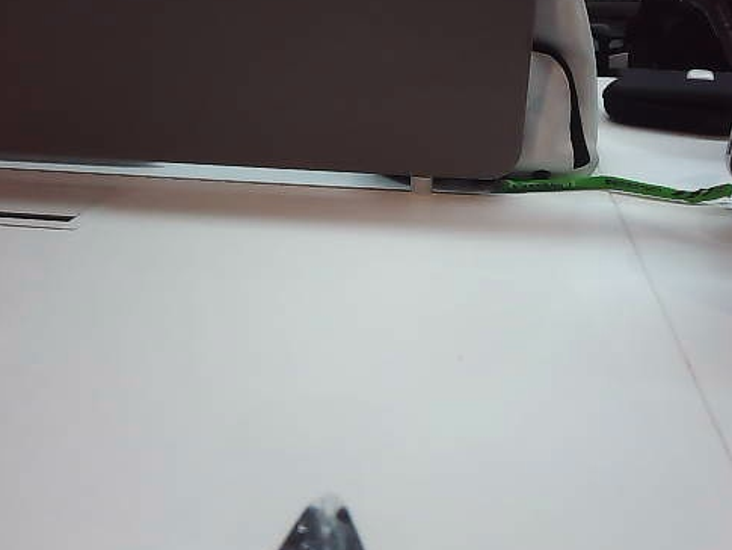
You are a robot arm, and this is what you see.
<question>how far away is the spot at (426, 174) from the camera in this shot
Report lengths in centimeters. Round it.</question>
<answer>about 70 centimeters</answer>
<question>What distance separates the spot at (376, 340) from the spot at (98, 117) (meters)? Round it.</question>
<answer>about 0.45 meters</answer>
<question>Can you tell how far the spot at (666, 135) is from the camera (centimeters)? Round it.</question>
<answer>about 94 centimeters</answer>
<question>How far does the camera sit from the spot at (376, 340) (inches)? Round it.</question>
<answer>about 18 inches</answer>
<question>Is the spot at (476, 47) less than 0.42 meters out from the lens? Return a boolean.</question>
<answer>false</answer>
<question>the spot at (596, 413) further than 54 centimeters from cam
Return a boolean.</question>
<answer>false</answer>
